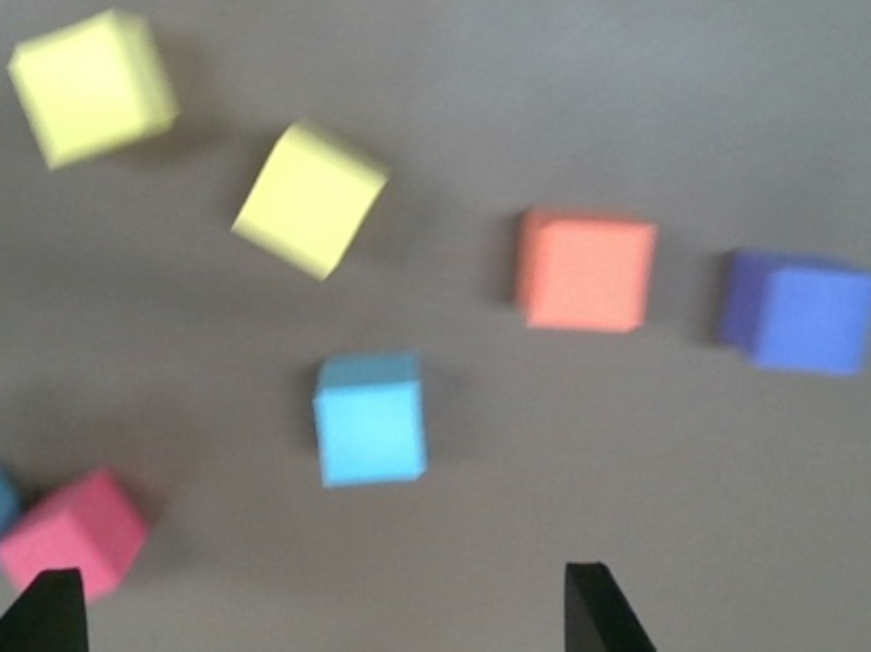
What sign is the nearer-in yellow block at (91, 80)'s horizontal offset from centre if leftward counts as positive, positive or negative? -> positive
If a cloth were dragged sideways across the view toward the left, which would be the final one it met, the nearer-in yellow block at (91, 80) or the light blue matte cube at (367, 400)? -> the nearer-in yellow block
